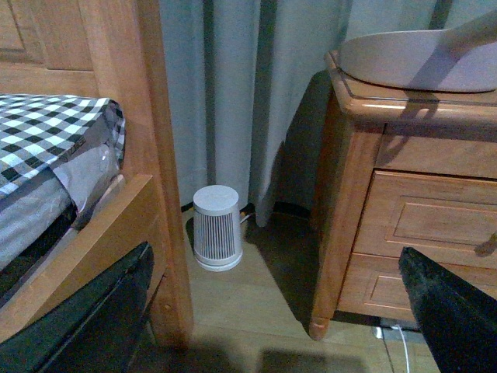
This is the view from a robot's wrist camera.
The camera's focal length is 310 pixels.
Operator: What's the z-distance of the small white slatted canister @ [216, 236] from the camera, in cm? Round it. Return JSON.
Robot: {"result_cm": 77}
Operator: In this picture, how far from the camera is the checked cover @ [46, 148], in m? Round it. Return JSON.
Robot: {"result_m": 0.26}
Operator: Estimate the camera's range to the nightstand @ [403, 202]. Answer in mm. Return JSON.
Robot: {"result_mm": 422}
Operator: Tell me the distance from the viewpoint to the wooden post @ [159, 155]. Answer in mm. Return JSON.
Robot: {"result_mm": 398}
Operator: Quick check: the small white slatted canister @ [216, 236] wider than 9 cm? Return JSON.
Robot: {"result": true}
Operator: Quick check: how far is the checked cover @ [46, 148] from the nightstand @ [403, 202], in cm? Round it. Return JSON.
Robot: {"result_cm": 42}
